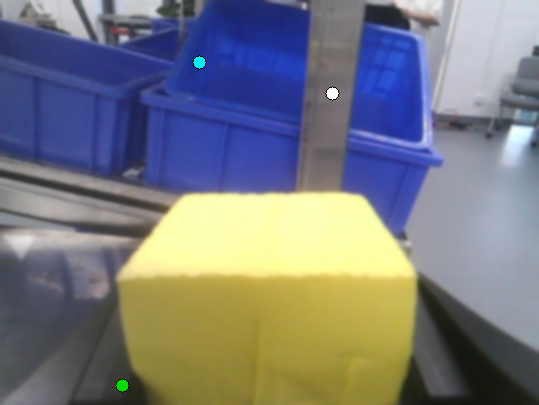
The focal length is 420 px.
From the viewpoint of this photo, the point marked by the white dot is 537 mm away.
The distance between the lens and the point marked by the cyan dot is 765 mm.
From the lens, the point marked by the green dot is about 77 mm away.
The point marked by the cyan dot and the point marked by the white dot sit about 327 mm from each other.
